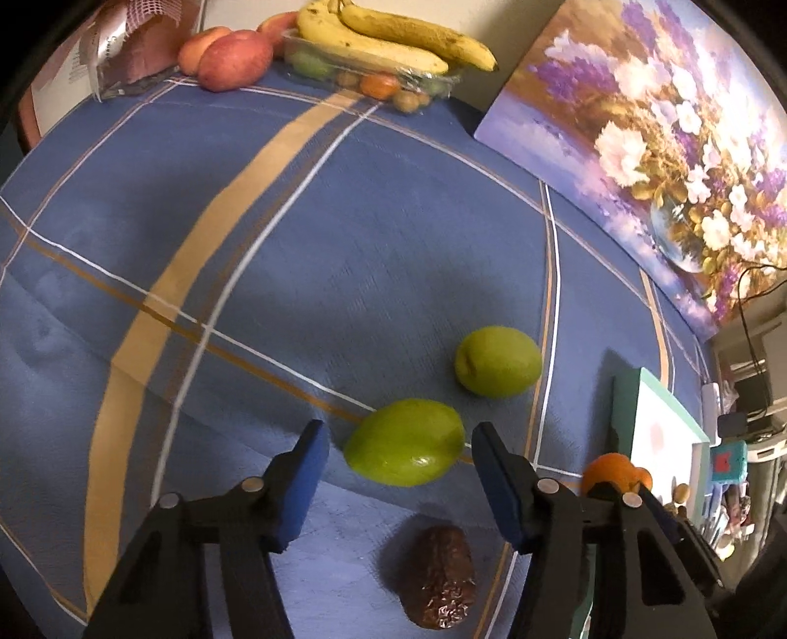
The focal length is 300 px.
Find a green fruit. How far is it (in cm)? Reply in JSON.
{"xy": [408, 442], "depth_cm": 11.3}
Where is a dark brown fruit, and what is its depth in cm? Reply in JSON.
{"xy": [438, 580], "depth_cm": 10.3}
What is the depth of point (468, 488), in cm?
14.6
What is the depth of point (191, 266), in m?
0.129
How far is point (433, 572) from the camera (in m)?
0.106
